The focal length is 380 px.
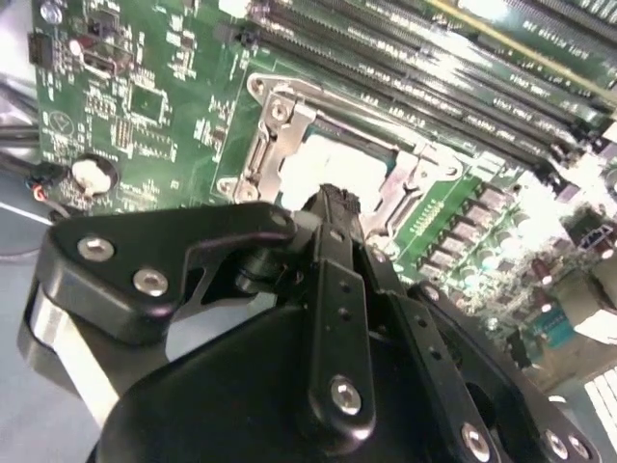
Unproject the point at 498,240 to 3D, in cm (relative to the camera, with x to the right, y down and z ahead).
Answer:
(9.5, 0.5, 18.8)

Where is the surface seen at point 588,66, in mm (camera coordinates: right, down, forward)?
(105, -61, 141)

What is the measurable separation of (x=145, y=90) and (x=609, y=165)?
0.678 feet

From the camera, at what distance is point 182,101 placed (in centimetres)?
17.0

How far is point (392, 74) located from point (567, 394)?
0.632 ft

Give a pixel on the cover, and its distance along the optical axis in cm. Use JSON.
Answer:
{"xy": [273, 130], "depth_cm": 17.0}

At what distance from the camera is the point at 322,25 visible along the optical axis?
0.468 feet

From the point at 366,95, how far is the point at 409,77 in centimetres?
1.8

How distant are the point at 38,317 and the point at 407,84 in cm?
14.3

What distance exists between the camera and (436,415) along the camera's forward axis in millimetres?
68

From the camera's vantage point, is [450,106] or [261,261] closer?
[261,261]

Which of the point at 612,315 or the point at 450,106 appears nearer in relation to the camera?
the point at 450,106

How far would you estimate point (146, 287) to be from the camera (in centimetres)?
6.8

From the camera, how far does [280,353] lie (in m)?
0.073

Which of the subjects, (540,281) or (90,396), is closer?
(90,396)

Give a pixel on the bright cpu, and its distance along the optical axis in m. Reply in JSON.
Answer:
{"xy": [313, 169], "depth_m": 0.174}

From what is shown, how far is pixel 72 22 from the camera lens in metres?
0.155

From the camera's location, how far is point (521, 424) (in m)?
0.082

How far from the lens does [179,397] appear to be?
2.23 inches
